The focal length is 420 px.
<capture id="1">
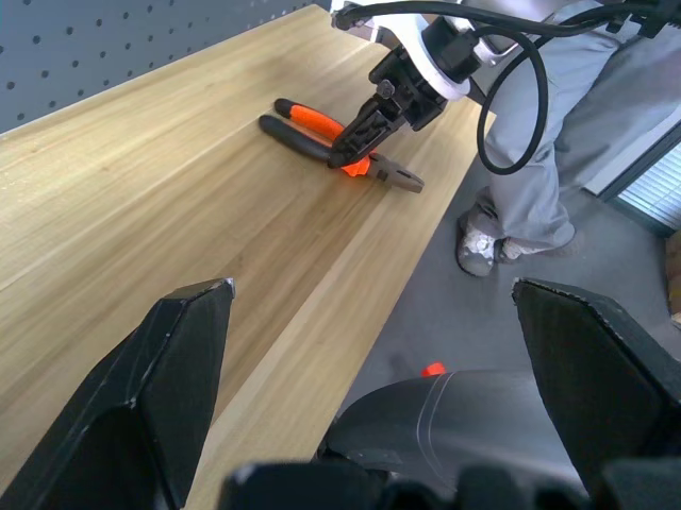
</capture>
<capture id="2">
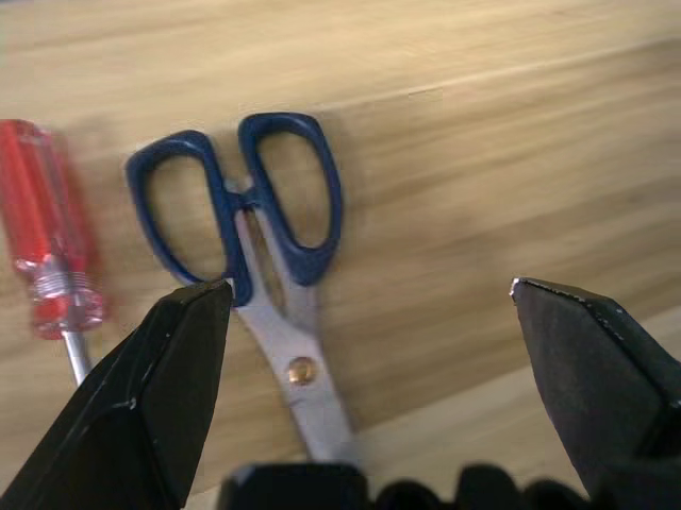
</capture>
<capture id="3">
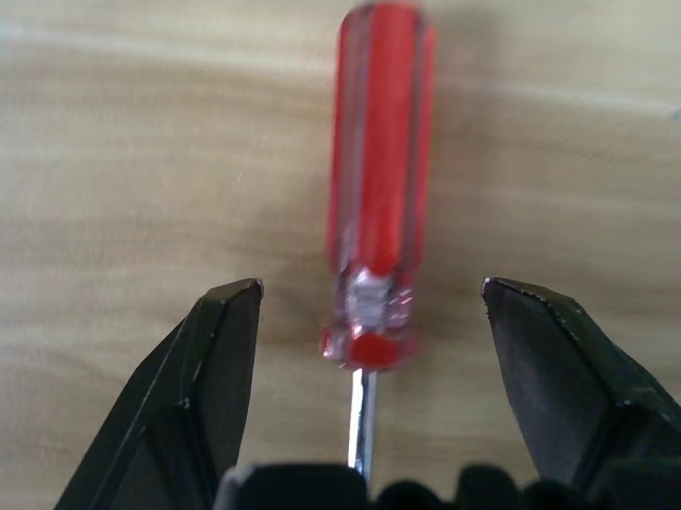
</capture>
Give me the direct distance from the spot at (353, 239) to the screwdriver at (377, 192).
About 1.2 cm apart.
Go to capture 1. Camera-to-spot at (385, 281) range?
Looks like 31.2 cm.
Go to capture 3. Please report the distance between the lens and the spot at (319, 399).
The depth is 11.3 cm.
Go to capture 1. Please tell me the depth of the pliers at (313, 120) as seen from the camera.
Estimated at 38.3 cm.
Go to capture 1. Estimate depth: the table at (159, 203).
It's roughly 28.6 cm from the lens.
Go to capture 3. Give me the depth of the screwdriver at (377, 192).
Roughly 9.5 cm from the viewpoint.
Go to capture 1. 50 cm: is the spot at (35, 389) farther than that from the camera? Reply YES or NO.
NO.
